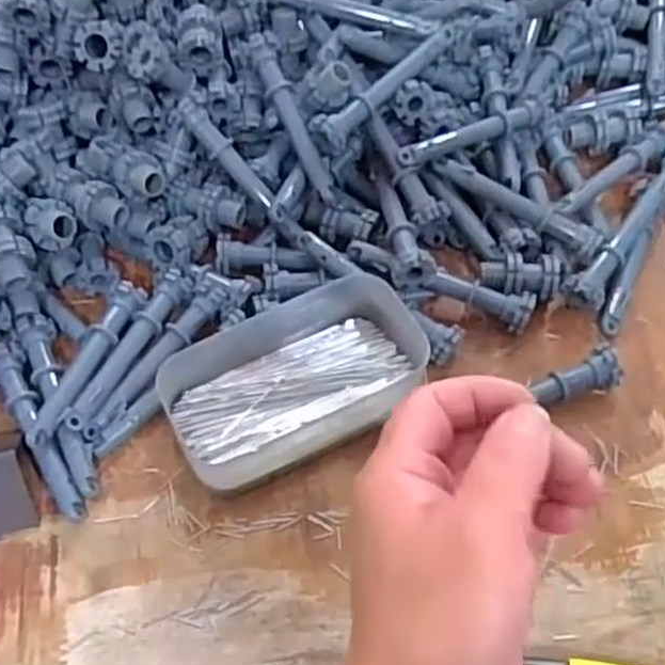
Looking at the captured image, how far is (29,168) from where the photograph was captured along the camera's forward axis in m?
0.386

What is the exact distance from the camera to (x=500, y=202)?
0.432 metres

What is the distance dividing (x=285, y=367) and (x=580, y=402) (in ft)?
0.465

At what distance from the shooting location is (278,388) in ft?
1.222

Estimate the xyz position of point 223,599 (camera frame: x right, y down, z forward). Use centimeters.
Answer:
(-4.6, 11.3, 32.6)

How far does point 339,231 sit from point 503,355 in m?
0.107

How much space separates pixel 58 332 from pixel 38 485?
0.083 meters

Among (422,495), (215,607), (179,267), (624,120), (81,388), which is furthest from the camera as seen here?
(624,120)

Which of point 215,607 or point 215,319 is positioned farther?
point 215,319

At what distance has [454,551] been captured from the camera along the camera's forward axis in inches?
8.75

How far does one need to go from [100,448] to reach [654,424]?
0.850ft

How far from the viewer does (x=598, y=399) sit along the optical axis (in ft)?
1.263

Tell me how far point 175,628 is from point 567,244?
274 mm

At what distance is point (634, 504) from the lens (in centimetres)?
35.6

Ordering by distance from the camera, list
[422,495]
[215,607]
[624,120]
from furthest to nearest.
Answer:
[624,120], [215,607], [422,495]

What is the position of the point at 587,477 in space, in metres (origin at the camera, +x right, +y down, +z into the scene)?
(0.083, 0.048, 0.260)

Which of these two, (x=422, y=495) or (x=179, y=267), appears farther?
(x=179, y=267)

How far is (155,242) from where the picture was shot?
0.401 m

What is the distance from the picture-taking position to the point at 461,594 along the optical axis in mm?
219

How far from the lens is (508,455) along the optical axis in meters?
0.241

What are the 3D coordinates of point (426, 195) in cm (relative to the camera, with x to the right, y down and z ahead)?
(4.8, -7.0, 41.8)

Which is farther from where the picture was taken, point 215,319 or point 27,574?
point 215,319

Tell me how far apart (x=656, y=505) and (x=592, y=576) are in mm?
47
